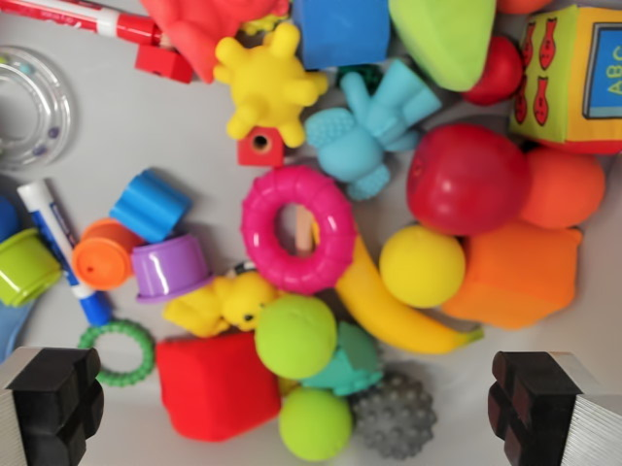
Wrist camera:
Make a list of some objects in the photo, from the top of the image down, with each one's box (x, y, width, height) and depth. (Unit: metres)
- blue rubber toy: [292, 0, 99, 70], 0.292 m
- yellow knobby toy: [240, 15, 49, 21], 0.327 m
- yellow knobby toy: [214, 23, 114, 125], 0.293 m
- red apple: [462, 36, 62, 70], 0.310 m
- blue rubber toy: [305, 60, 136, 141], 0.330 m
- red apple: [407, 124, 124, 112], 0.311 m
- pink toy ring: [241, 166, 115, 128], 0.348 m
- blue rubber toy: [110, 170, 81, 73], 0.346 m
- blue marker: [17, 181, 95, 145], 0.359 m
- blue rubber toy: [0, 196, 20, 47], 0.347 m
- yellow ball: [380, 225, 86, 83], 0.344 m
- purple toy cup: [131, 234, 82, 70], 0.349 m
- yellow toy banana: [335, 236, 148, 118], 0.369 m
- yellow knobby toy: [163, 272, 116, 66], 0.377 m
- green ball: [255, 294, 82, 86], 0.337 m
- blue rubber toy: [0, 302, 34, 62], 0.378 m
- green ring: [78, 319, 77, 67], 0.407 m
- blue rubber toy: [301, 322, 82, 74], 0.366 m
- gray spiky ball: [350, 373, 86, 87], 0.382 m
- green ball: [279, 388, 74, 73], 0.390 m

